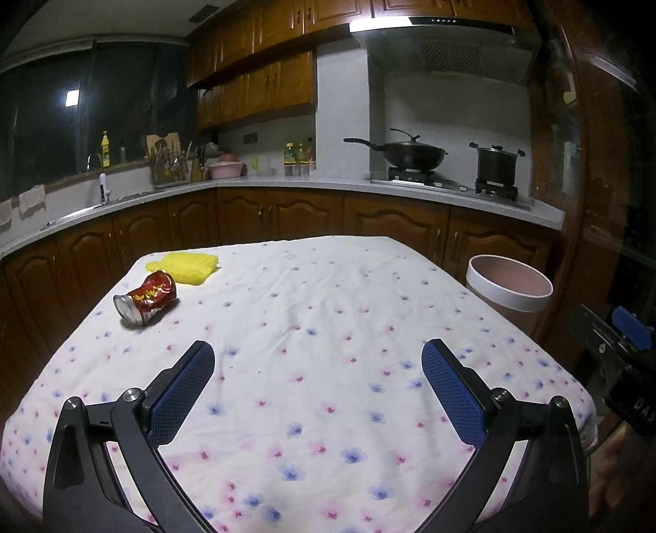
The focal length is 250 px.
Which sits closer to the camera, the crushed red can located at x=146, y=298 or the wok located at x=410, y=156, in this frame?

The crushed red can, it seems.

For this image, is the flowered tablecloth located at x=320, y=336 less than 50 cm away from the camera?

yes

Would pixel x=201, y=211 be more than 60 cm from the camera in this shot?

yes

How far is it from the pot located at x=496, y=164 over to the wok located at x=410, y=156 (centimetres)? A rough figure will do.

That's roughly 42 cm.

